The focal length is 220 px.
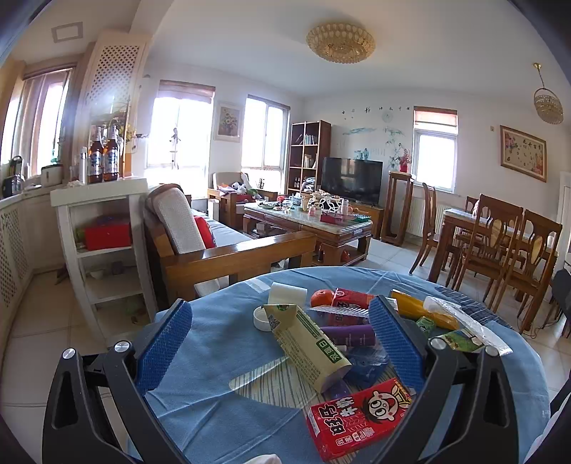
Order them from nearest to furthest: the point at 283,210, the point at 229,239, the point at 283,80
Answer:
the point at 229,239 < the point at 283,210 < the point at 283,80

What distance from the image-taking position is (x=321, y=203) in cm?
256.3

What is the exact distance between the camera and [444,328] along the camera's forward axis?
22.7 centimetres

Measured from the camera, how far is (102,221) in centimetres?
82.8

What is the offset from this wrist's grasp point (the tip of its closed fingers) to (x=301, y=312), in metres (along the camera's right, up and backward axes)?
(0.021, -0.043, -0.091)

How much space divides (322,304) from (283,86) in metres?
4.842

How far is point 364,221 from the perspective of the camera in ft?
7.561

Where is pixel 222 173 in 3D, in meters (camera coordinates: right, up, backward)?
(-1.005, 1.115, -3.582)

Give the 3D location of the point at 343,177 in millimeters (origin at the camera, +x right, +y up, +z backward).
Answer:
(1132, 1111, -3799)

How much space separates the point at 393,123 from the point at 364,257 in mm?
2608

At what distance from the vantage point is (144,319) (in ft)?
3.259

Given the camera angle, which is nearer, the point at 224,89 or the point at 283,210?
the point at 283,210

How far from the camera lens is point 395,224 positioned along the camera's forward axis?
10.684ft

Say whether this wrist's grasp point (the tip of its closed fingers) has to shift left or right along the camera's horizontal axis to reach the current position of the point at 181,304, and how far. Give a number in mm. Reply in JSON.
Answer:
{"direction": "left", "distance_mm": 48}

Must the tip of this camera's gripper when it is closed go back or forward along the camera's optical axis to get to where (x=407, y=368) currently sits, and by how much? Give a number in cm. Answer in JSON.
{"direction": "back", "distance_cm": 6.7}

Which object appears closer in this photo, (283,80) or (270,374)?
(270,374)

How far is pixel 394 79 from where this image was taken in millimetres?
2567

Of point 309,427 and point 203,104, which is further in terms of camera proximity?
point 203,104

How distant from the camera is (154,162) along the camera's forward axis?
9.210 ft

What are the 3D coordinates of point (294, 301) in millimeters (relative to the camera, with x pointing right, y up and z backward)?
(20, -92, -315)

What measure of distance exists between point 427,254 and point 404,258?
1.102ft

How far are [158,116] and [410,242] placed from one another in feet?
14.617

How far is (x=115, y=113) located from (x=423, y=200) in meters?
3.852

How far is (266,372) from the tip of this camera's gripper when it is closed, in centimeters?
10.9

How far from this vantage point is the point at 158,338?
0.071m

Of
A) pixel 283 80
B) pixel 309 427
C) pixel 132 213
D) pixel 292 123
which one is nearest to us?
pixel 309 427

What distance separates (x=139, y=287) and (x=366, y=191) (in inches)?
138.58
